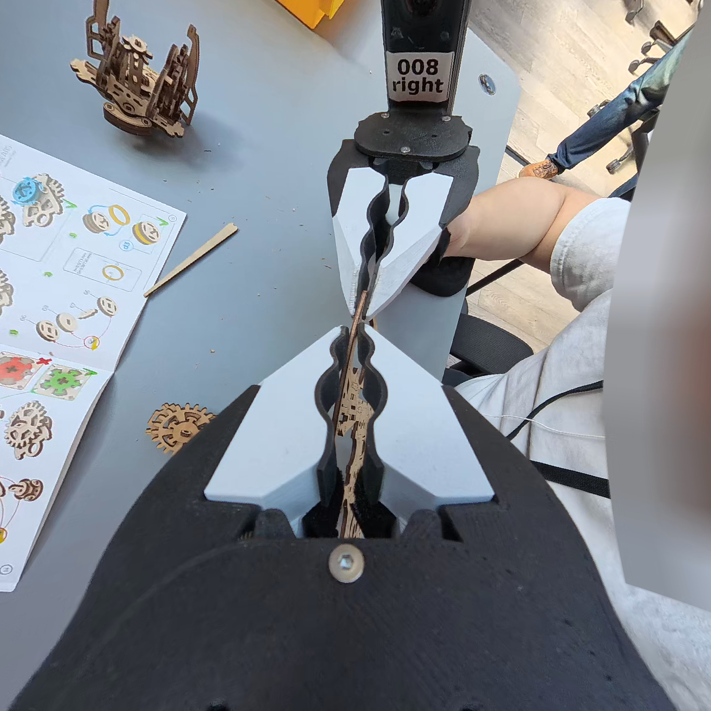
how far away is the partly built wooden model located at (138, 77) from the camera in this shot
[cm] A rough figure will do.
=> Roughly 23 cm.
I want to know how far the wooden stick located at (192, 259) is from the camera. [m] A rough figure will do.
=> Roughly 0.27 m.
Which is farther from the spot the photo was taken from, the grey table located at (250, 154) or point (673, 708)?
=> The grey table located at (250, 154).
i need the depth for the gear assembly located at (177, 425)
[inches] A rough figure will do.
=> Roughly 9 in.
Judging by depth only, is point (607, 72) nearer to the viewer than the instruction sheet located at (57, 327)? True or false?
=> False.
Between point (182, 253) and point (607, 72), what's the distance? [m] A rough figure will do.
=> Roughly 3.39 m.
